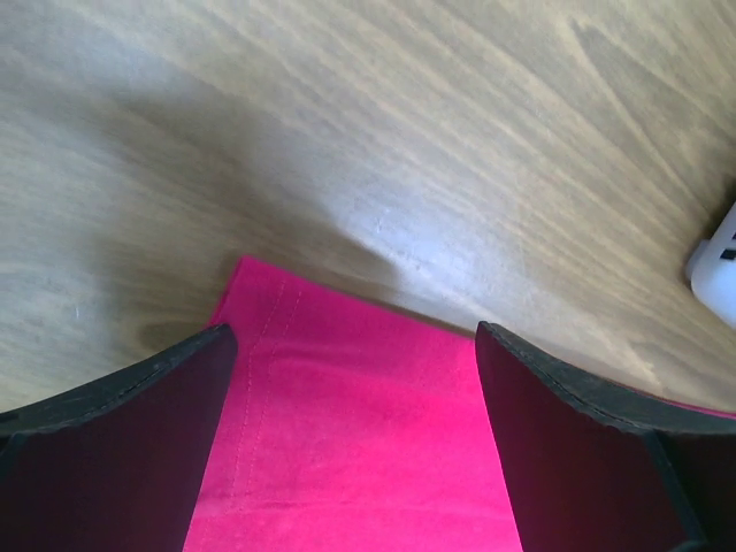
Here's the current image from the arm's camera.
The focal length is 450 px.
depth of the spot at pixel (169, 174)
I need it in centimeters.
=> 13.5
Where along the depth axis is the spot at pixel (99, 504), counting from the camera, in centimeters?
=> 7.7
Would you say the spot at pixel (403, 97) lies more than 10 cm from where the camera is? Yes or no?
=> yes
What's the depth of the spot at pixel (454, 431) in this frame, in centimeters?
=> 20.5
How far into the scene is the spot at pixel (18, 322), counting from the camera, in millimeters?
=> 132
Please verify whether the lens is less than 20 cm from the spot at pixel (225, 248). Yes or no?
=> yes
